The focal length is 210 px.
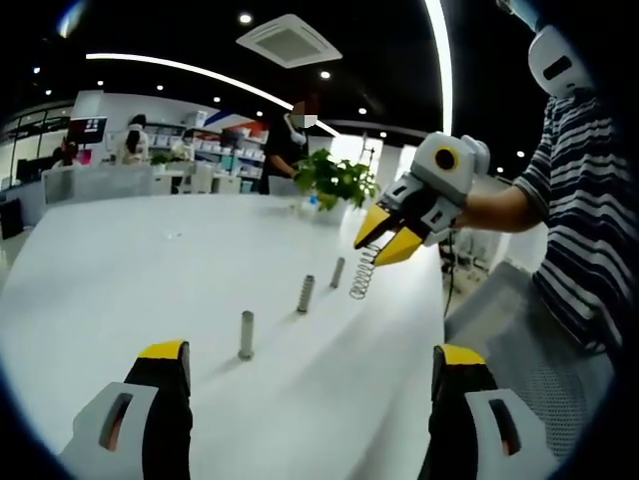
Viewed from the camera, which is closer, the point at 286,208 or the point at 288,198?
the point at 286,208

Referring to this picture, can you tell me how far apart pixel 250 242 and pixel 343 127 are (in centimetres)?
562.8

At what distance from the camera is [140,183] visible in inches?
30.19

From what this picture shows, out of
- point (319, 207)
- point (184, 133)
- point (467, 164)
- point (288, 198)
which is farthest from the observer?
point (184, 133)

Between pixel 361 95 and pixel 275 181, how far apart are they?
131.14 inches

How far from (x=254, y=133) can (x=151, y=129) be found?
2.739 meters

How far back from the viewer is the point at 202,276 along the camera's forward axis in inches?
12.44

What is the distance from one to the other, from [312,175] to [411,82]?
3.107 meters

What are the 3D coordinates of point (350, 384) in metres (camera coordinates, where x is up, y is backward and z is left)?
(-0.142, -0.187, -0.037)

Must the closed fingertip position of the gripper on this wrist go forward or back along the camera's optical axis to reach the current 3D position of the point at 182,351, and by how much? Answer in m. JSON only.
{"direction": "back", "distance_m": 0.035}

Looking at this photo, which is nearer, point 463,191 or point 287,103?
point 463,191

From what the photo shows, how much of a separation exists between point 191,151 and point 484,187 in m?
6.223

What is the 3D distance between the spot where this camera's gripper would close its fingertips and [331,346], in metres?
0.140

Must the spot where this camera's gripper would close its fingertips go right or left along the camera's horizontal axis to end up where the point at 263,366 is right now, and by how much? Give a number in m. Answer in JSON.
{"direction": "left", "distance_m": 0.057}

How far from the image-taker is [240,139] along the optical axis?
3552mm

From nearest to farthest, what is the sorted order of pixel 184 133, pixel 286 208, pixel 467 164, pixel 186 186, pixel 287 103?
pixel 467 164 → pixel 286 208 → pixel 186 186 → pixel 184 133 → pixel 287 103

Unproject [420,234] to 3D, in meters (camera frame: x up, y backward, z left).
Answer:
(0.013, -0.179, -0.097)

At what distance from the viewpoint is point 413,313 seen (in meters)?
0.350

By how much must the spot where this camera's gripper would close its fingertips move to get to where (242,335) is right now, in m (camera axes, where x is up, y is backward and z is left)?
(-0.024, -0.065, 0.073)

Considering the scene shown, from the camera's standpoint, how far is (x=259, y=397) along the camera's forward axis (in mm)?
151

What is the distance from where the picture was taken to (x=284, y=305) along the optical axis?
301 mm

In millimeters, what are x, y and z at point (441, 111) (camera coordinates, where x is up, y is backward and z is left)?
(2540, -2802, -2342)

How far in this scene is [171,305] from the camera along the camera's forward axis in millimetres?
227

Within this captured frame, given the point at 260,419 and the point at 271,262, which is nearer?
the point at 260,419

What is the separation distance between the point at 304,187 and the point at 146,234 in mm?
715

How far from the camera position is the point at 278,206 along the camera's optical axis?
1.117 metres

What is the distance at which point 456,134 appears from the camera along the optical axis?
125.72 inches
